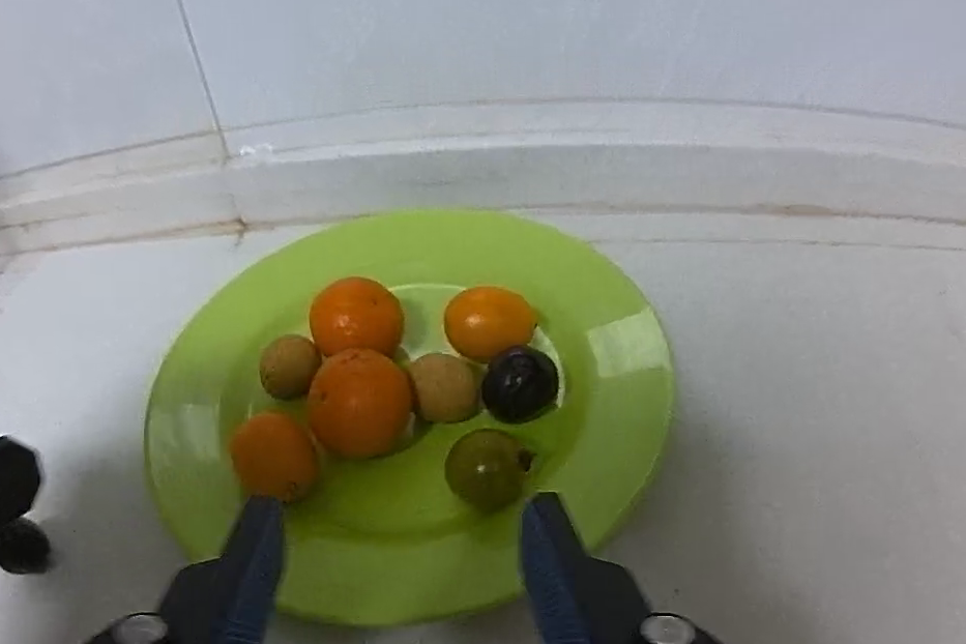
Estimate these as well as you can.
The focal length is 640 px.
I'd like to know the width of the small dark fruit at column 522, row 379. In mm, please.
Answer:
It measures about 30mm.
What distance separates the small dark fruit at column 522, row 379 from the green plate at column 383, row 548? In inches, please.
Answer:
Close to 3.1in.
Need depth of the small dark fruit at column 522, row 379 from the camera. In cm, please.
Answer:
Close to 23.2cm.
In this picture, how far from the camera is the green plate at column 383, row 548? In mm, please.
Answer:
The camera is 210mm from the green plate at column 383, row 548.
